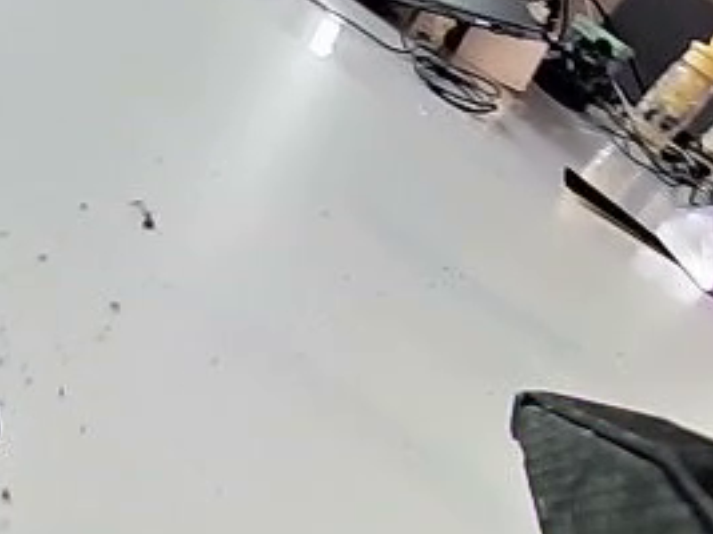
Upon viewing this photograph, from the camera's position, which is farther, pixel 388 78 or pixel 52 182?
pixel 388 78

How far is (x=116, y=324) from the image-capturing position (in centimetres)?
21.5

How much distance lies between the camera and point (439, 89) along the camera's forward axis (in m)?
0.754

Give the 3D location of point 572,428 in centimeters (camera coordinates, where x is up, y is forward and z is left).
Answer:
(-1.8, 9.1, -2.3)

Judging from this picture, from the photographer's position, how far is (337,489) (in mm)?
214

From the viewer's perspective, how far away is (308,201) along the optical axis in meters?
0.371

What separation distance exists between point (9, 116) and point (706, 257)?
0.640 meters

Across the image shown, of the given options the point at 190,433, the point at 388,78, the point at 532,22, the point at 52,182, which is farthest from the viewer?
the point at 532,22

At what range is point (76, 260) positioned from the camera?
0.227m

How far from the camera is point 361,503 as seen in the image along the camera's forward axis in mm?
216

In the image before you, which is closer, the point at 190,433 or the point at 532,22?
the point at 190,433

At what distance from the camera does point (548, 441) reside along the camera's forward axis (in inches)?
3.83

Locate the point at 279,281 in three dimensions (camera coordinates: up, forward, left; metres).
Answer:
(-0.005, 0.290, 0.028)

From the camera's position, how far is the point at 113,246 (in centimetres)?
24.4

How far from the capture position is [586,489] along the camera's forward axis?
0.281 feet

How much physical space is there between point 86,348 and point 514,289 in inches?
11.24

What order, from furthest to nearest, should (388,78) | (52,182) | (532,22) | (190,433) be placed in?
1. (532,22)
2. (388,78)
3. (52,182)
4. (190,433)

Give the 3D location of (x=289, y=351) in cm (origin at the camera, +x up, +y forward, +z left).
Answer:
(-2.7, 25.7, 2.1)

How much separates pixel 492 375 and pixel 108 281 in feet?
0.562

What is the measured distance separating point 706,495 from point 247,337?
189 mm

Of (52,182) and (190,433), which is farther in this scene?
(52,182)

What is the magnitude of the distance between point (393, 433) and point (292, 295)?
65mm

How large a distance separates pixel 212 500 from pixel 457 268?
0.251 metres
